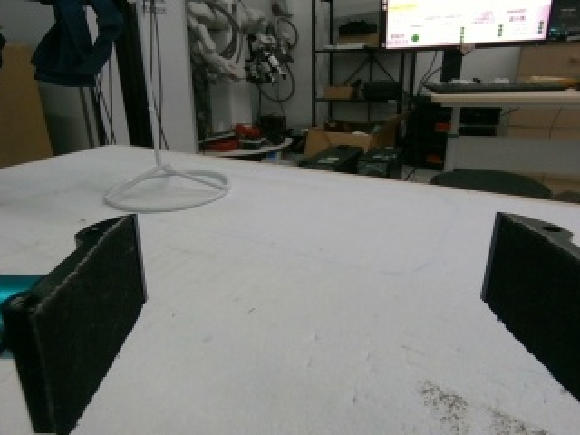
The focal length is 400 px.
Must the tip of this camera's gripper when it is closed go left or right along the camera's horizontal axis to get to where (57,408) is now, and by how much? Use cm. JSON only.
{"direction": "left", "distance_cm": 4.1}

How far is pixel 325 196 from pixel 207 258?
16.0cm

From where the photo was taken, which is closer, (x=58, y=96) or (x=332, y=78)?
(x=58, y=96)

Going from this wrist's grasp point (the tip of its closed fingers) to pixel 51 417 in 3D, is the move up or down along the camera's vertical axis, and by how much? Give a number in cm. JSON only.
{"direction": "down", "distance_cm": 2.6}

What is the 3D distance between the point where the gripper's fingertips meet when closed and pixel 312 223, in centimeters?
22.9

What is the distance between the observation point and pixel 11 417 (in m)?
0.16

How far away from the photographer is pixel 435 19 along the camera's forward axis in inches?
60.12

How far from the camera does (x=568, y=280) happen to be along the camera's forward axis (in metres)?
0.06

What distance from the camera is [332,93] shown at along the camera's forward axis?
2849mm

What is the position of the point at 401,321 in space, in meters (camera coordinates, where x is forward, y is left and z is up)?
(0.214, -0.059, -0.056)

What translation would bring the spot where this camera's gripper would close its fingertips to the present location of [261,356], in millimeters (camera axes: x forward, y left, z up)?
(77, 17, -61)

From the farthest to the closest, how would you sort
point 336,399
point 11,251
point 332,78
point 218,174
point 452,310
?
point 332,78, point 218,174, point 11,251, point 452,310, point 336,399

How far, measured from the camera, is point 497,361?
0.610 ft

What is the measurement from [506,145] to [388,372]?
69.37 inches

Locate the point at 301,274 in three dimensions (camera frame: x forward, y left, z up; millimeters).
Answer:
(262, -7, -38)

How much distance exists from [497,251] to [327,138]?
7.719 ft

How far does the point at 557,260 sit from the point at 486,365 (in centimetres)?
14.2

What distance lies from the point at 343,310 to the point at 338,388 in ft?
0.19

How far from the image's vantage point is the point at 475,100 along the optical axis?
1.26 m

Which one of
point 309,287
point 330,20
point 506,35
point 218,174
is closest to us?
point 309,287

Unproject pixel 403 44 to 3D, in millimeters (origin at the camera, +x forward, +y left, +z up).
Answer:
(1592, -451, 693)

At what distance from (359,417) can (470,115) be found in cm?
256.1

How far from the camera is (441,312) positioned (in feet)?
0.73

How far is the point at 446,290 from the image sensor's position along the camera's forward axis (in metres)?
0.24

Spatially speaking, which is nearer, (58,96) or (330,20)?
(58,96)

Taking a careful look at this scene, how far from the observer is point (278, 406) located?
162 millimetres

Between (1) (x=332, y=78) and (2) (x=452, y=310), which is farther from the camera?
(1) (x=332, y=78)
